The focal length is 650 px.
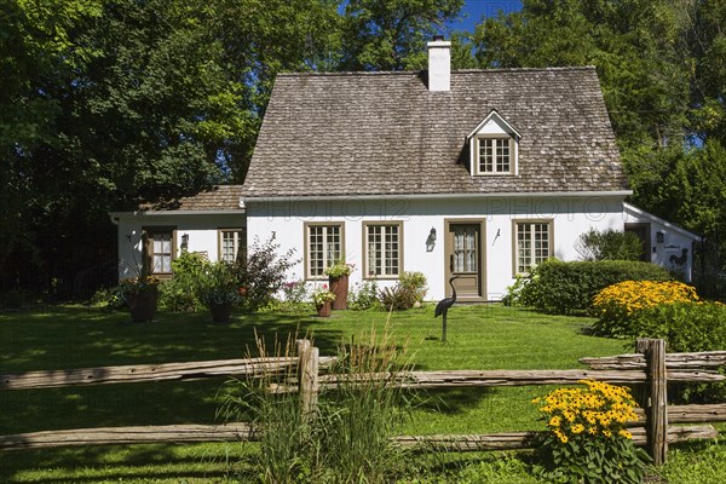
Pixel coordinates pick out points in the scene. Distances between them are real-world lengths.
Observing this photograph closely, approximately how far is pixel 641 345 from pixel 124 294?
1167 cm

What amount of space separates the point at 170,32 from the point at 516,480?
20922 mm

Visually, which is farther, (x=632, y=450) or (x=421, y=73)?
(x=421, y=73)

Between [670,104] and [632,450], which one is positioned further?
[670,104]

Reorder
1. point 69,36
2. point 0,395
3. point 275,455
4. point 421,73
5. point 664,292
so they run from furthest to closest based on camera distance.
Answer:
1. point 421,73
2. point 69,36
3. point 664,292
4. point 0,395
5. point 275,455

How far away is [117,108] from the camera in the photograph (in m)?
20.6

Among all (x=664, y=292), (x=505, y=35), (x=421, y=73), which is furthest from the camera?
(x=505, y=35)

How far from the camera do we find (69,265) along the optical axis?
2291 cm

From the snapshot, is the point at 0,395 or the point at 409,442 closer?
the point at 409,442

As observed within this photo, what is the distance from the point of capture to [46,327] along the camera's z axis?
45.0ft

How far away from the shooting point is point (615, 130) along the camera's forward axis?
3003 centimetres

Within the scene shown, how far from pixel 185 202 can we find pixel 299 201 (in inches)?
189

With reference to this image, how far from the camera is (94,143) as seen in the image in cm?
2072

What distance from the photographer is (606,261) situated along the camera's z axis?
608 inches

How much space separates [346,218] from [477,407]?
1226 cm

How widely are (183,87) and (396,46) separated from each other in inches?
619

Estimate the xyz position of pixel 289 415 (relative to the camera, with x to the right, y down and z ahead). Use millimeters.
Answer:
(-540, 1281, 4828)

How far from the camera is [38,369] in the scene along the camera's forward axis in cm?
901

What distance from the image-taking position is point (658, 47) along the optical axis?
1395 inches

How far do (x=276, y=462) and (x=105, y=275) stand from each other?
19956 mm

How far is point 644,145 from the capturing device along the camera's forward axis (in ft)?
94.7

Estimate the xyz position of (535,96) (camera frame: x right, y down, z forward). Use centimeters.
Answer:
(559, -473, 2123)

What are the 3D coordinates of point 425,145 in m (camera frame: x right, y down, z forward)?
(1.91, -2.95, 20.05)
